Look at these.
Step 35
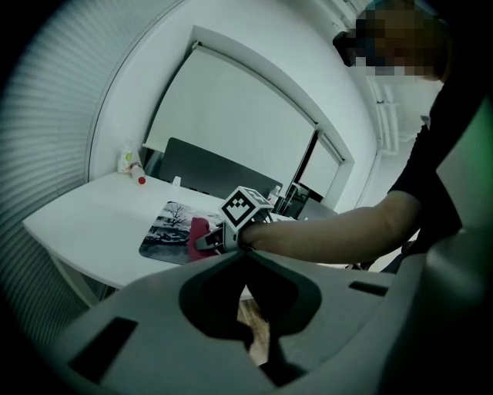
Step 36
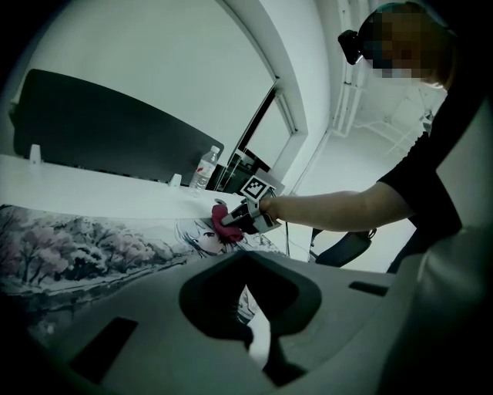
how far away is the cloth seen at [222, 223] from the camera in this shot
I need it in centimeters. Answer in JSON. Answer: {"answer_cm": 36.2}
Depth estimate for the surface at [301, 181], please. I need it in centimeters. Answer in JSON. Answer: {"answer_cm": 239.2}
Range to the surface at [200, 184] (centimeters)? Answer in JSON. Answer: {"answer_cm": 45.9}
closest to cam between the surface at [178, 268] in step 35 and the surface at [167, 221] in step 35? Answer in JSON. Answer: {"answer": "surface at [178, 268] in step 35"}
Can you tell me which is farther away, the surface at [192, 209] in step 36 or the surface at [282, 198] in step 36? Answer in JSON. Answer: {"answer": "surface at [192, 209] in step 36"}
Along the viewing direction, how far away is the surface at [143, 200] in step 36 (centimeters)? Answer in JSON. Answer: {"answer_cm": 27.6}
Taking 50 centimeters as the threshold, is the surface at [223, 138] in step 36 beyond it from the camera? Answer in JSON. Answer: {"answer": true}
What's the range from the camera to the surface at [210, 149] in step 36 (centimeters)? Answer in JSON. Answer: {"answer_cm": 47.9}
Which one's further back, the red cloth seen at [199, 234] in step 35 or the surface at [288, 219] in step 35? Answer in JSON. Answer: {"answer": "surface at [288, 219] in step 35"}
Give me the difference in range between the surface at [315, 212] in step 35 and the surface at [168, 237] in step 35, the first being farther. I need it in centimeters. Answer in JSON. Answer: {"answer_cm": 86.6}
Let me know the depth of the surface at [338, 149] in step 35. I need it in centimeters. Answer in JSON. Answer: {"answer_cm": 124.4}
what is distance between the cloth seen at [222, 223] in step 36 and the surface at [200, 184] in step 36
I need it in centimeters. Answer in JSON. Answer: {"answer_cm": 20.0}
